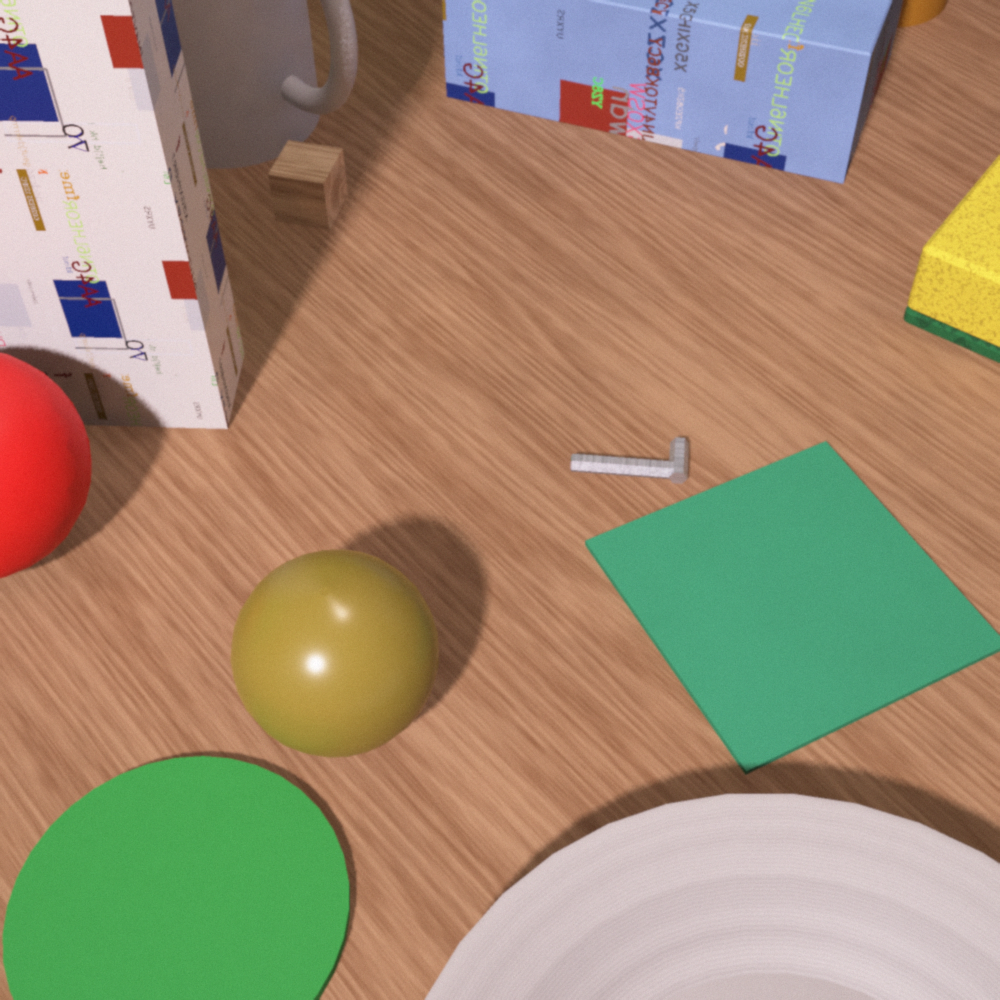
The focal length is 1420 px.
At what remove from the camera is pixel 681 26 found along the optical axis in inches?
21.20

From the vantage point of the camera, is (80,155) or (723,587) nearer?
(80,155)

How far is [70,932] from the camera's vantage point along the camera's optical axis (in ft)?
1.195

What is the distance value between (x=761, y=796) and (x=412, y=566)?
134 mm

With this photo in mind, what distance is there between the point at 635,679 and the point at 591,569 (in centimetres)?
4.2

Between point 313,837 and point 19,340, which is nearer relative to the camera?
point 313,837

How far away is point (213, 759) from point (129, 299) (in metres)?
0.145

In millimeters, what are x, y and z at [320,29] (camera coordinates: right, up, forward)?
(-81, 212, 640)

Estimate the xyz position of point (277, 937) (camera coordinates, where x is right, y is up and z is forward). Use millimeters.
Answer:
(-57, -112, 363)

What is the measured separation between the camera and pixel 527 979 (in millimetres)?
344

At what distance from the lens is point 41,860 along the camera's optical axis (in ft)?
1.237

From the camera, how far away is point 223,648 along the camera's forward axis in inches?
16.72

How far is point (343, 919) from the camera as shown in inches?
14.39

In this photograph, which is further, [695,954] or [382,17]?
[382,17]

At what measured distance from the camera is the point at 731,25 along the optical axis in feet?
1.743

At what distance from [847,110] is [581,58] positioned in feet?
0.350

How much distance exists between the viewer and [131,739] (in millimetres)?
405

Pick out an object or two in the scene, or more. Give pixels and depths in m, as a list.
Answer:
- hex key (638, 466): 0.463 m
- tile (791, 603): 0.430 m
